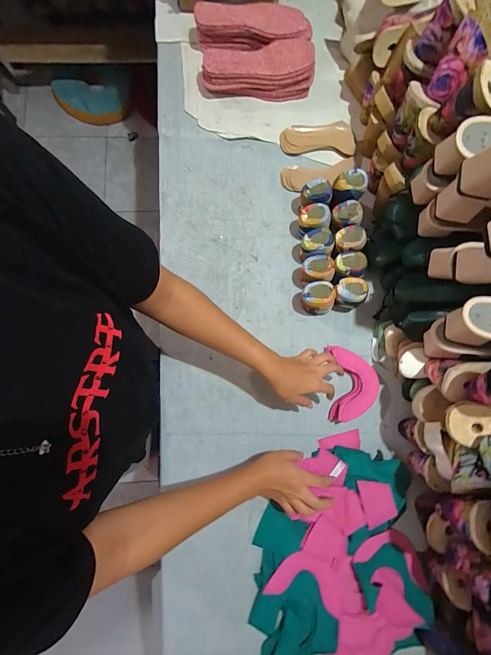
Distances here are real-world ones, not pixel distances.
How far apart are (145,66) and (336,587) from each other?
69.03 inches

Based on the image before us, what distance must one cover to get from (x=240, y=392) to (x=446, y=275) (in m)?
0.393

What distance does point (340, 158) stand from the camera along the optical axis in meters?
0.665

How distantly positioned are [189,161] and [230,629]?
2.885 feet

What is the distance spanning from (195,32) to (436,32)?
1.622 feet

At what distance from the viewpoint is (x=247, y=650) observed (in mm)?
501

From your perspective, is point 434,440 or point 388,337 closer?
point 434,440

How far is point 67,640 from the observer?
867 millimetres

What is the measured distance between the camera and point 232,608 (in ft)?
1.682

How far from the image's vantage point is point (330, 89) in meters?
0.692

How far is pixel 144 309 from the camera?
0.397 m

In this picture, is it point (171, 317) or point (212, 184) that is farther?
point (212, 184)

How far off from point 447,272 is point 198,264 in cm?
43.5

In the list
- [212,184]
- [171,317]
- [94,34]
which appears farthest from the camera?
[94,34]

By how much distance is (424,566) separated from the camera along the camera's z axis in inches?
21.33

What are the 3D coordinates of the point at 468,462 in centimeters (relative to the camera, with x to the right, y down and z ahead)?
(32.1, 19.3, 43.2)

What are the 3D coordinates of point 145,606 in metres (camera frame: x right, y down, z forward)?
(-0.313, 0.869, 0.936)

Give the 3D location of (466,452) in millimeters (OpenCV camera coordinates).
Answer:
(323, 182, 440)

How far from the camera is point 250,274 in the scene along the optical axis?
61.8 centimetres

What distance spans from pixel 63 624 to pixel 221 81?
2.828ft

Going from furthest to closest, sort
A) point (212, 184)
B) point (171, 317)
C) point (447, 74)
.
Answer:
point (212, 184), point (447, 74), point (171, 317)

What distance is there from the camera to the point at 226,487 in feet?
1.432

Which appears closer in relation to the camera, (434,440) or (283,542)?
(434,440)
